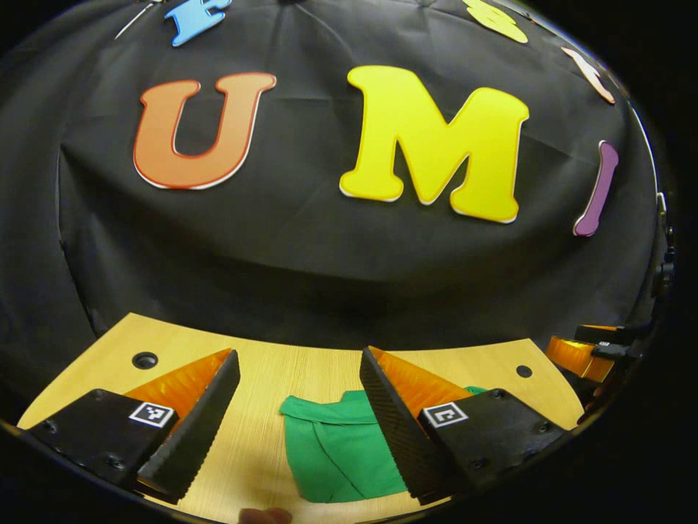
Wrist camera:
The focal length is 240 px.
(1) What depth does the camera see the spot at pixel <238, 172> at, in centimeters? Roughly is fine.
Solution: The range from the camera to the spot at pixel <238, 172> is 29 centimeters.
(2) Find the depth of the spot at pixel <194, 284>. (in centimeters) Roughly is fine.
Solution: Judging by eye, the spot at pixel <194, 284> is 34 centimeters from the camera.
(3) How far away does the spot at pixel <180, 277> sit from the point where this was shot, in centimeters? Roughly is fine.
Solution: In camera coordinates, the spot at pixel <180, 277> has a depth of 34 centimeters.
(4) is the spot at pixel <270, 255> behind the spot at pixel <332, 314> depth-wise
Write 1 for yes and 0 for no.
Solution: 0
